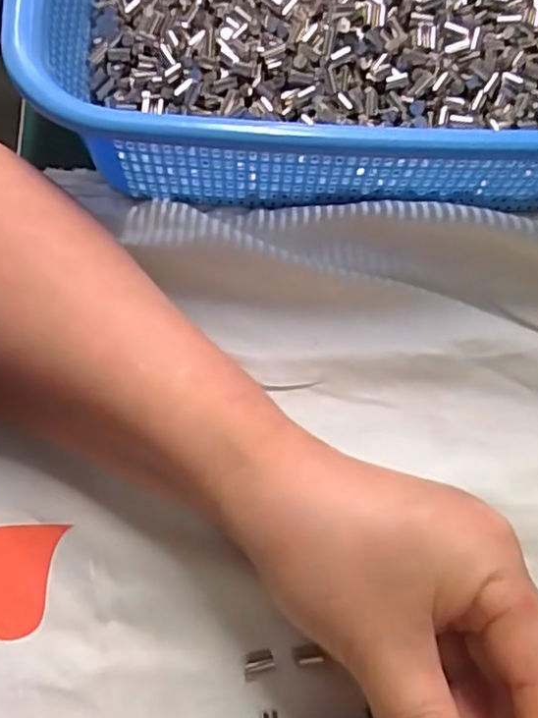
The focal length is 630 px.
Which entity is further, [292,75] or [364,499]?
[292,75]

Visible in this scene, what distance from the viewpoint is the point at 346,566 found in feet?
0.578

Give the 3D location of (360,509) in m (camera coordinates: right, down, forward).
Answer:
(0.027, 0.044, 0.184)

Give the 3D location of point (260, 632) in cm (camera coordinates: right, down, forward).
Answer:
(-0.3, 10.3, 23.4)

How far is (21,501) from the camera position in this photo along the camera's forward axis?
0.812 ft

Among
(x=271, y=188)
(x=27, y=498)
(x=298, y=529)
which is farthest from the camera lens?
(x=271, y=188)

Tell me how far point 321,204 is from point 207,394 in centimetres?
12.2

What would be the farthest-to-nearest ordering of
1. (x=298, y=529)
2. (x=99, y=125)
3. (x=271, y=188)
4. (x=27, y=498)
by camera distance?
(x=271, y=188) → (x=27, y=498) → (x=99, y=125) → (x=298, y=529)

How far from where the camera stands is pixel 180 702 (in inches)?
8.85

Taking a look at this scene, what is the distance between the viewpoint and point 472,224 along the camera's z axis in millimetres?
268

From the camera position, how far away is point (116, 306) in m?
0.213

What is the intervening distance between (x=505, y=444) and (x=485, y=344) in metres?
0.042

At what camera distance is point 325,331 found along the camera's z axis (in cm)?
27.1

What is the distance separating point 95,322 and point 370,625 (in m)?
0.126

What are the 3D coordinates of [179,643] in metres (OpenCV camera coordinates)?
(-0.034, 0.107, 0.232)

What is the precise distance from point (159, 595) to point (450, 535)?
0.382ft

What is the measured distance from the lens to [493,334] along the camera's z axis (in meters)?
0.269

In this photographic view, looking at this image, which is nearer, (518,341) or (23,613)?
(23,613)

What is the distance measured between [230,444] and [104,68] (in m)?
0.203

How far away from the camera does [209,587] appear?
238 millimetres

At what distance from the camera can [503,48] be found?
300 millimetres

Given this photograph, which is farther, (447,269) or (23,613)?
(447,269)

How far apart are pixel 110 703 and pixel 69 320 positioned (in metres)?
0.138
